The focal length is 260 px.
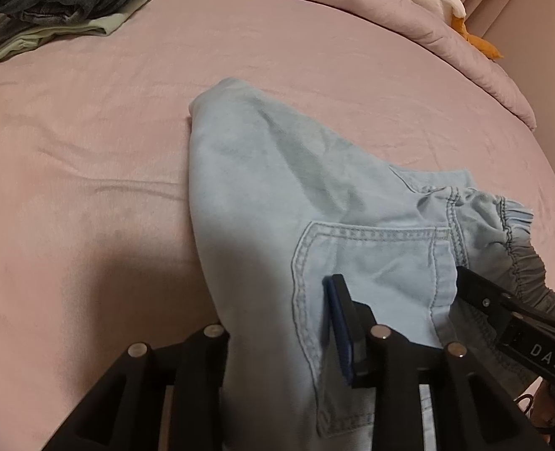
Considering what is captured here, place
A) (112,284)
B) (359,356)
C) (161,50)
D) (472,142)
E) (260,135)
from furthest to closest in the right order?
(472,142) → (161,50) → (260,135) → (112,284) → (359,356)

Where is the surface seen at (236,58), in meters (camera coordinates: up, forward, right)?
(0.145, 0.190, -0.039)

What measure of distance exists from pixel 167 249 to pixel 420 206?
146 mm

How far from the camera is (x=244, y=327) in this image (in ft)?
0.309

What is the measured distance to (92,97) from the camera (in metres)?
0.135

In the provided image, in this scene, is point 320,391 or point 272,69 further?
point 272,69

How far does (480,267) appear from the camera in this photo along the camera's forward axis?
0.133m

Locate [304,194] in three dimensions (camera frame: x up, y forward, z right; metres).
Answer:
(0.015, 0.126, 0.013)

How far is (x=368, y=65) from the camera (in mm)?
254

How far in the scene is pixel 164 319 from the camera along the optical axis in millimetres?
100

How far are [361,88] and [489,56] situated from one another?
0.817 meters

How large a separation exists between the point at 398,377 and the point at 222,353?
0.185 ft

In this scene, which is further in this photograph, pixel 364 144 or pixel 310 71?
pixel 310 71

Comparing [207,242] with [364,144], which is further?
[364,144]

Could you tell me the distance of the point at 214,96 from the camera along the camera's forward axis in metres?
0.129

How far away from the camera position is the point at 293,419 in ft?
0.254

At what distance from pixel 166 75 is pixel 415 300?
229 millimetres

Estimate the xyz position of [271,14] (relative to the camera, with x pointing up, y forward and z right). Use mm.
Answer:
(277, 255, -14)

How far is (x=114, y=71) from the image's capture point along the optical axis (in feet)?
0.493

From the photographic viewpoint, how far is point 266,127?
0.130 metres

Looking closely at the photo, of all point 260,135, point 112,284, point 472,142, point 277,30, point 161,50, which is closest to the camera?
point 112,284

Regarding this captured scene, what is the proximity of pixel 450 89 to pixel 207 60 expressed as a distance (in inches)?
15.63

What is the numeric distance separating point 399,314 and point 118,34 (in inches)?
13.48
